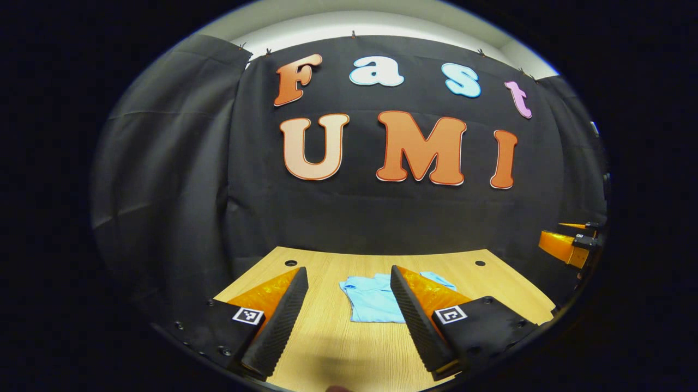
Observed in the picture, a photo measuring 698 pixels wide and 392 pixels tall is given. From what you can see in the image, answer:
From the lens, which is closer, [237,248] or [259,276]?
[259,276]

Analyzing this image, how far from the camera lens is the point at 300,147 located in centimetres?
71.5

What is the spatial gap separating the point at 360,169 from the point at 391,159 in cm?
13.4

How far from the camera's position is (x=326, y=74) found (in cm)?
64.1

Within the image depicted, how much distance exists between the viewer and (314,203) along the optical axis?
29.73 inches

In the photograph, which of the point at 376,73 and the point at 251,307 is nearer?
the point at 251,307

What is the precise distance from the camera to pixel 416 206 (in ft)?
2.249

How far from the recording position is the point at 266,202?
0.784 m

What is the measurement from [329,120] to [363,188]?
14.53 inches

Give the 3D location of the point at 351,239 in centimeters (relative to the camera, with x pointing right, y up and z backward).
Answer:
(1.7, -19.9, -75.8)

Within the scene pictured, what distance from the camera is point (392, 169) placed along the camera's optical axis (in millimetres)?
661

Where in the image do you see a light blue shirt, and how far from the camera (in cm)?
(370, 299), 45.7 cm

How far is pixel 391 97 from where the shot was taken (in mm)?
613

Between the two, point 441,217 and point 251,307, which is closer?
point 251,307

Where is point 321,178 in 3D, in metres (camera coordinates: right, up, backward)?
(-0.112, 0.104, -0.723)

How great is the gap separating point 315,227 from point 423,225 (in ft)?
1.581

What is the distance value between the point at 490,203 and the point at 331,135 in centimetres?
80.9

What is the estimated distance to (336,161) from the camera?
70.0 centimetres

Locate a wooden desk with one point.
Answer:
(327, 337)
